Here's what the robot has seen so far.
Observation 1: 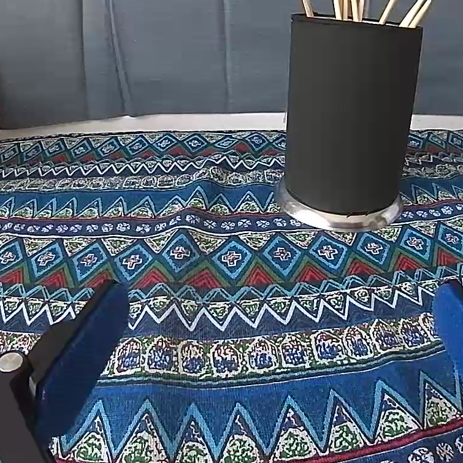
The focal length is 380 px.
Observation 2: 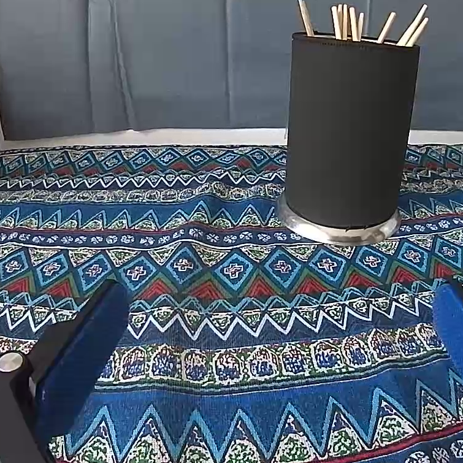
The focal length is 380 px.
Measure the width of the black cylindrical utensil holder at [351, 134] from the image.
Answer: Roughly 99 millimeters.
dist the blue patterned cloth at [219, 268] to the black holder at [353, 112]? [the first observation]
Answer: Somewhere around 147 millimeters.
